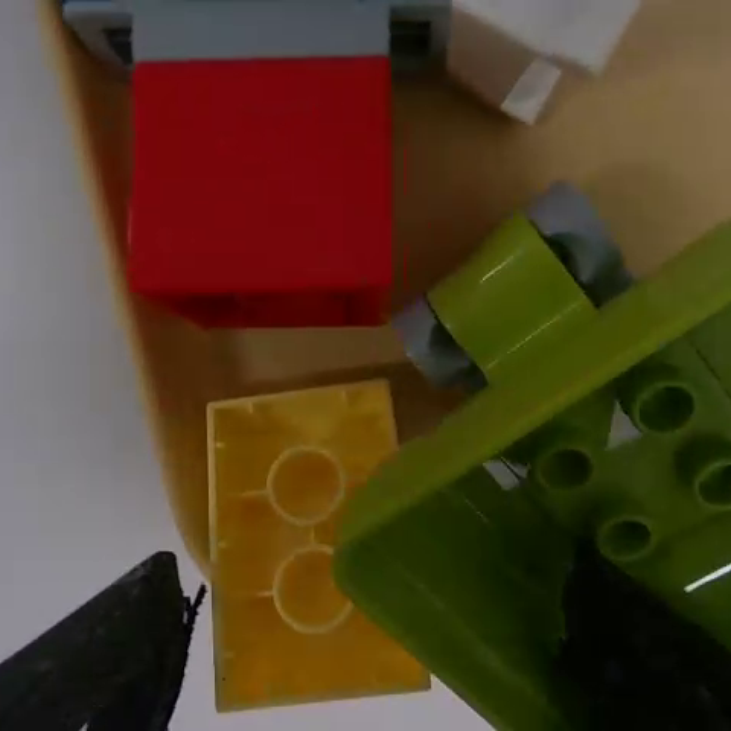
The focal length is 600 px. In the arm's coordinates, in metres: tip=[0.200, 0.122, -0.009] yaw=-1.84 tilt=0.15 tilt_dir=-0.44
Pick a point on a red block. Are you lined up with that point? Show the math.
Red block: pixel (261, 181)
Where the gripper would land: (370, 587)
Error right in the image ~ -0.013 m
Error up in the image ~ 0.062 m
Image right, in the arm's axes = (cos(yaw), sin(yaw)) = (cos(-1.84), sin(-1.84)) = (-0.266, -0.964)
Image up, in the arm's axes = (-sin(yaw), cos(yaw)) = (0.964, -0.266)
Move = error right * image right + error up * image up = -0.013 * (-0.266, -0.964) + 0.062 * (0.964, -0.266) = (0.063, -0.004) m
Goal = tip + move = (0.200, 0.122) + (0.063, -0.004) = (0.263, 0.118) m
Distance to move = sqrt(0.063**2 + (-0.004)**2) = 0.063 m
Lined up (within 0.02 m)? 0.063 >= 0.02, so no
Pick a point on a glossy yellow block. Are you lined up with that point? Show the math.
Glossy yellow block: pixel (291, 453)
Where the gripper would land: (370, 587)
Error right in the image ~ -0.013 m
Error up in the image ~ 0.019 m
Image right, in the arm's axes = (cos(yaw), sin(yaw)) = (cos(-1.84), sin(-1.84)) = (-0.266, -0.964)
Image up, in the arm's axes = (-sin(yaw), cos(yaw)) = (0.964, -0.266)
Move = error right * image right + error up * image up = -0.013 * (-0.266, -0.964) + 0.019 * (0.964, -0.266) = (0.022, 0.007) m
Goal = tip + move = (0.200, 0.122) + (0.022, 0.007) = (0.222, 0.129) m
Distance to move = sqrt(0.022**2 + 0.007**2) = 0.023 m
Lined up (within 0.02 m)? 0.023 >= 0.02, so no
